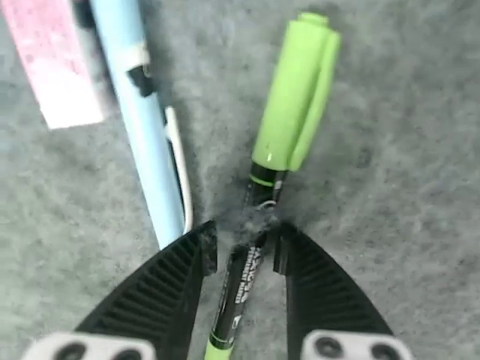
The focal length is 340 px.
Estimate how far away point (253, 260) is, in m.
0.12
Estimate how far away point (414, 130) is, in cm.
10.4
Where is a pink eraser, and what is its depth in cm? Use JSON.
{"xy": [52, 64], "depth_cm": 8.6}
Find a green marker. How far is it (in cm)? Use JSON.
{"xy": [288, 106], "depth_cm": 9.7}
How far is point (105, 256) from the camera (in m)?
0.13
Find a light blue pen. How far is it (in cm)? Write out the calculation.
Position in the image: (146, 119)
Endpoints: (124, 125), (174, 111)
Span in pixels = sqrt((174 - 124)^2 + (125 - 111)^2) = 52 px
Physical span: about 1.5 cm
Distance from the camera = focal length * physical span / span in pixels = 340 * 1.5 / 52 = 9.8 cm
